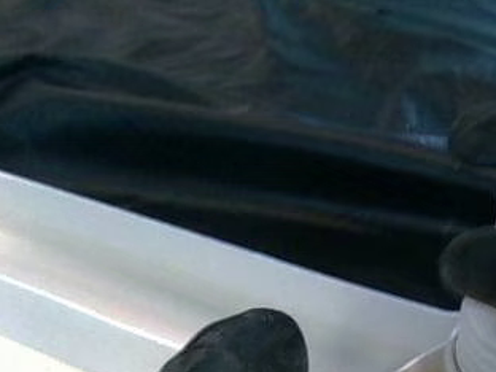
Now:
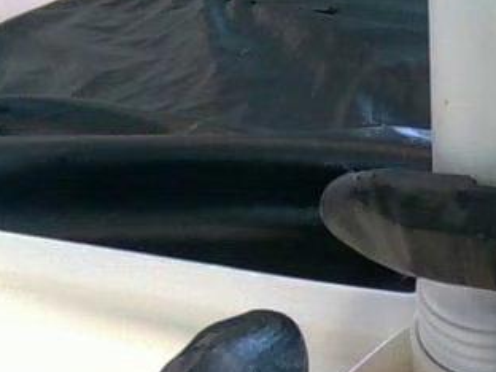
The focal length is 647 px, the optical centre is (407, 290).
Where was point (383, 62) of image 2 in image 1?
[430, 69]
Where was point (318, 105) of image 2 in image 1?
[363, 102]
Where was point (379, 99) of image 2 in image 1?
[423, 103]
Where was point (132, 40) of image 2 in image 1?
[185, 13]
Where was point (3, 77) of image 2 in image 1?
[57, 30]
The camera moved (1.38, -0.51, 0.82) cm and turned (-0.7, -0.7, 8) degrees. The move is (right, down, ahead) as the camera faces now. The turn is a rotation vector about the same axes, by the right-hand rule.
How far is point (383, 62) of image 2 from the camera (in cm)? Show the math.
Same point in image 1: (430, 69)
Lens distortion: small
With the camera's turn undone = (430, 69) rotated by (0.7, 0.7, -8) degrees = (406, 59)
Parallax in x = 406 - 383 = 23 px
Pixels from centre = 406 - 407 = -1 px
Depth = (focal length * move right - pixels from centre * move ahead) / parallax = (647 * 1.38 - (-1) * 0.82) / 23 = (892.86 - (-0.82)) / 23 = 893.68 / 23 = 38.9 cm
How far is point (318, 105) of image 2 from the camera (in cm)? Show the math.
Same point in image 1: (363, 102)
Lens distortion: small
With the camera's turn undone = (363, 102) rotated by (0.7, 0.7, -8) degrees = (344, 101)
Parallax in x = 344 - 318 = 26 px
Pixels from centre = 344 - 407 = -63 px
Depth = (focal length * move right - pixels from centre * move ahead) / parallax = (647 * 1.38 - (-63) * 0.82) / 26 = (892.86 - (-51.66)) / 26 = 944.52 / 26 = 36.3 cm
